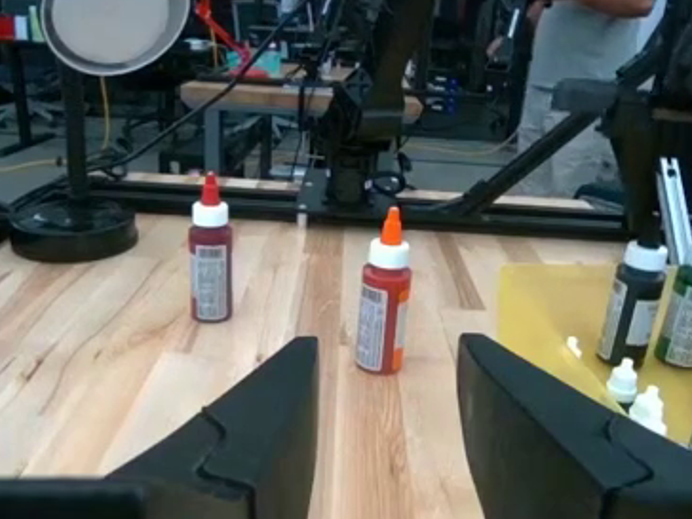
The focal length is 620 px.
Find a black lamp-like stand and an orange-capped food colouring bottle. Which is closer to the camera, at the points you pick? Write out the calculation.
Black lamp-like stand: at (76, 227), depth ≈ 61.5 cm
Orange-capped food colouring bottle: at (384, 270), depth ≈ 42.2 cm
Compare the depths: 42.2 < 61.5
Closer: orange-capped food colouring bottle
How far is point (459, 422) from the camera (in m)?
0.40
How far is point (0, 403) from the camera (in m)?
0.39
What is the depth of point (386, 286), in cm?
42.4
